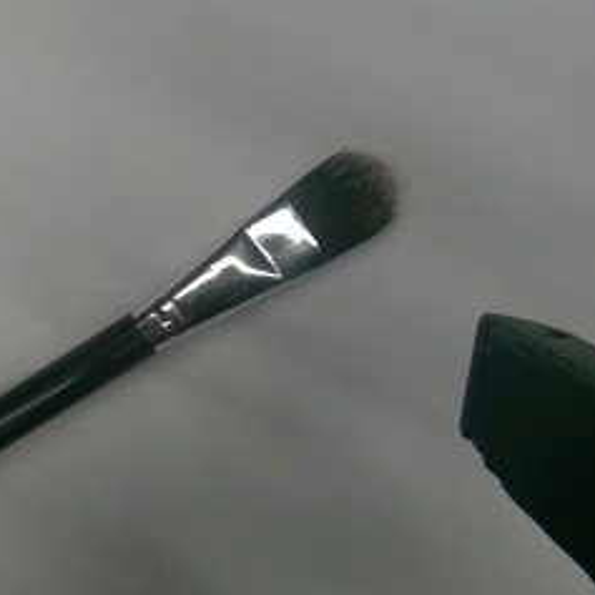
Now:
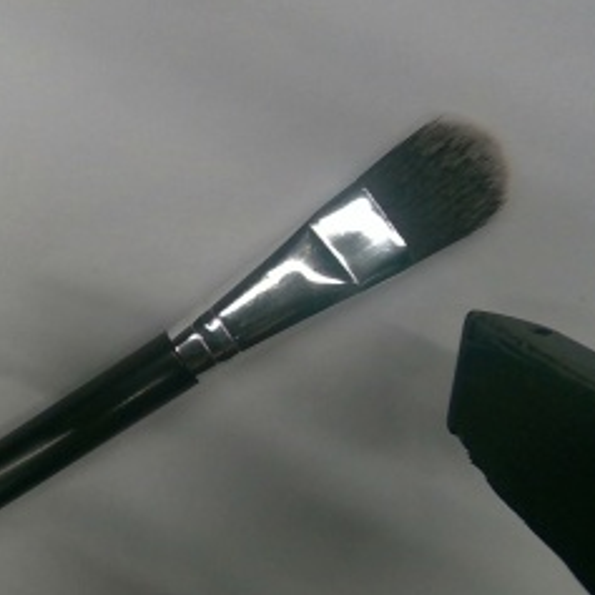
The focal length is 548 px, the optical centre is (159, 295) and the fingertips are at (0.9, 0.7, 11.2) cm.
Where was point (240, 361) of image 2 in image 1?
[189, 335]
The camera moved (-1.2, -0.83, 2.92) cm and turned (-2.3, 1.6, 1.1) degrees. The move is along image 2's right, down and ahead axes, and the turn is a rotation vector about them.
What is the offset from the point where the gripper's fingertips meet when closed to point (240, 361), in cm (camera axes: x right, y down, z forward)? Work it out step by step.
Match in image 1: (189, 335)
Lens distortion: small
Without the rotation = (189, 335) rotated by (2.3, -1.6, -1.1) degrees = (174, 312)
Disparity in x = 174 − 240 = -66 px
Pixels from centre = 174 − 159 = 15 px
Depth = (focal length × move right − pixels from centre × move ahead) ÷ disparity = (548 × (-1.2) − 15 × 2.92) ÷ (-66) = (-657.6 − 43.8) ÷ (-66) = -701.4 ÷ (-66) = 10.6 cm
Right of the camera = (x − centre x) × depth ÷ focal length = (240 − 159) × 10.6 ÷ 548 = 1.6 cm
Down from the camera = (y − centre y) × depth ÷ focal length = (361 − 295) × 10.6 ÷ 548 = 1.3 cm
From the fingertips = (right, down, depth) − fingertips = (1.6, 1.3, 10.6) − (0.9, 0.7, 11.2) = (0.7, 0.6, -0.6) cm
Between the fingers? yes
